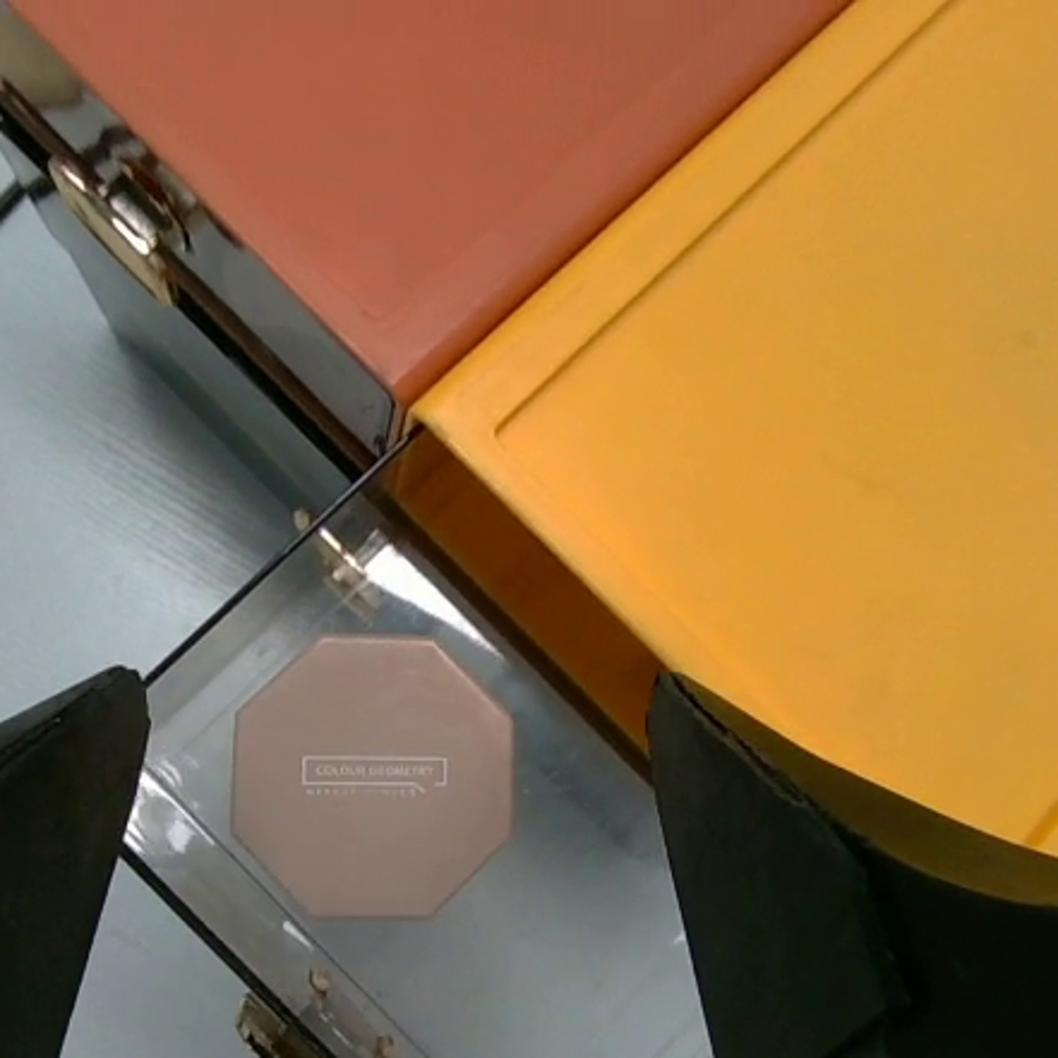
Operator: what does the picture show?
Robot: two dark gripper fingers reach over a see-through drawer holding an eight-sided pinkish case, next to orange-red and yellow box-like units on a grey surface.
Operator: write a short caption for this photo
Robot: a pink octagonal case sits in a clear drawer pulled out from under a yellow top.
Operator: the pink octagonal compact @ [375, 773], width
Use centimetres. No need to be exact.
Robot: About 6 cm.
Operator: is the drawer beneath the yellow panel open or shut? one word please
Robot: open
